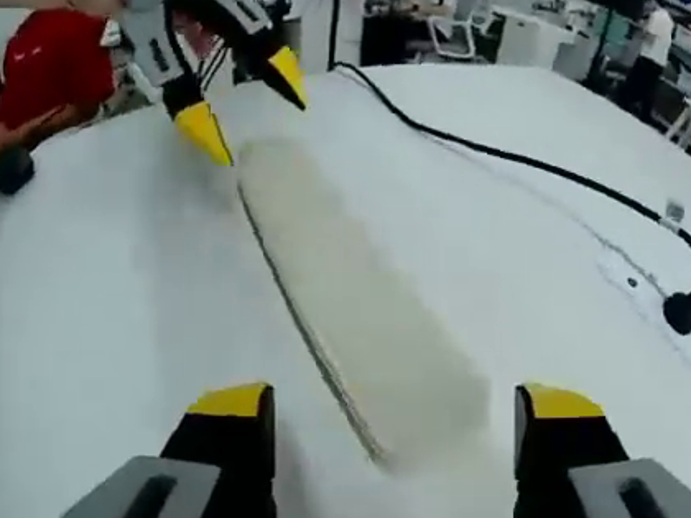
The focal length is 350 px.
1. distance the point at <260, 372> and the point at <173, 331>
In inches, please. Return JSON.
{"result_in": 2.3}
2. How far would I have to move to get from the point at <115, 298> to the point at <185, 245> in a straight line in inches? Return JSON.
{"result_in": 2.4}
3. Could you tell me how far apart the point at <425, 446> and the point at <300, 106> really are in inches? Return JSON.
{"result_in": 9.3}
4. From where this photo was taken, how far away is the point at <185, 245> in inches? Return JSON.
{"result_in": 8.8}
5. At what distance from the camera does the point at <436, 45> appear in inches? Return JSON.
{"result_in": 72.9}
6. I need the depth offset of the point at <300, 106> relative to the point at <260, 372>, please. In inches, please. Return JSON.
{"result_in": 3.0}
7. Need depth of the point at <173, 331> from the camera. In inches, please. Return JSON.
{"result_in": 7.0}
